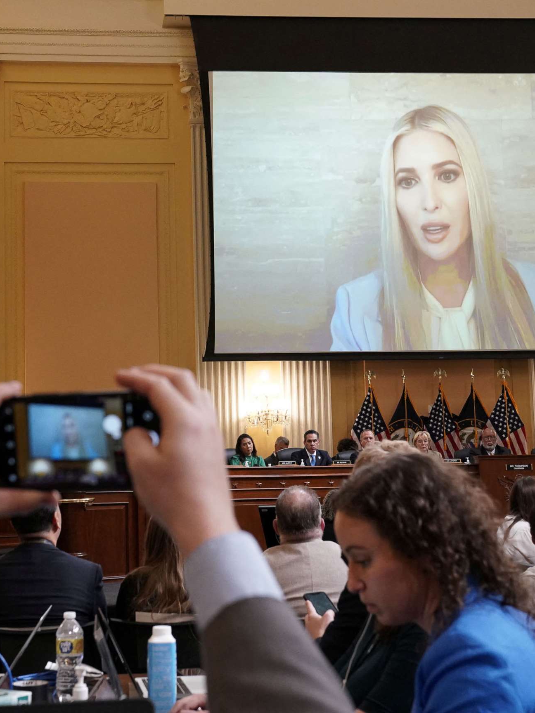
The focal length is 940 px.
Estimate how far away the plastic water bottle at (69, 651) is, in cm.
285.2
